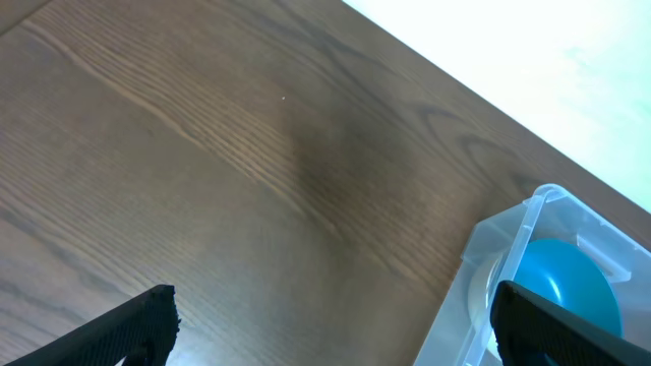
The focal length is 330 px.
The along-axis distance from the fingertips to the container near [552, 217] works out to 28.1 cm.
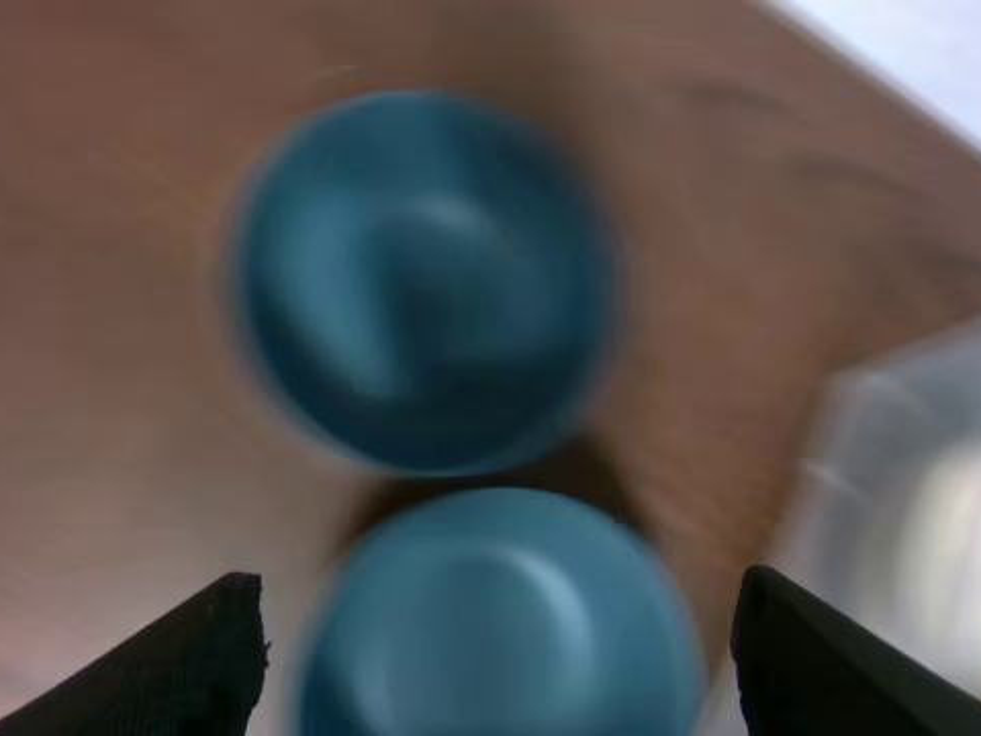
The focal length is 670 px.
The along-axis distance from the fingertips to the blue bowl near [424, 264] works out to 26.2 cm.
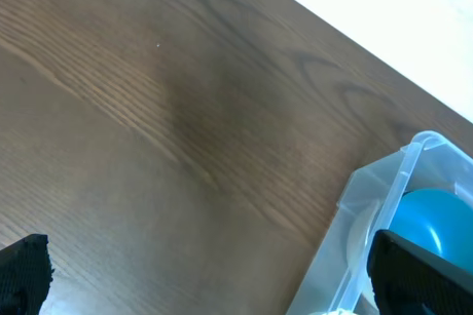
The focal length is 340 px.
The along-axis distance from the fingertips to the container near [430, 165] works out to 28.0 cm.
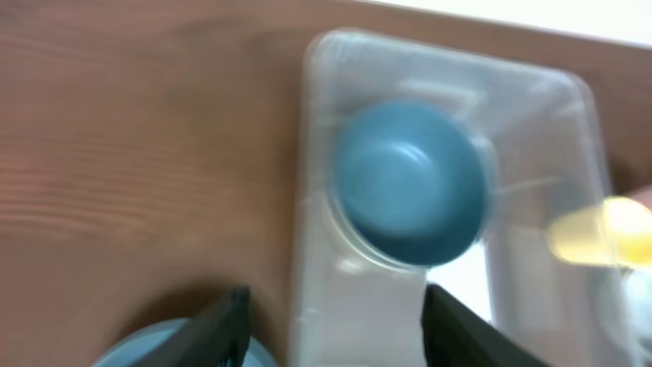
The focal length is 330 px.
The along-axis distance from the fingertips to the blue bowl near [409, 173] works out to 27.6 cm.
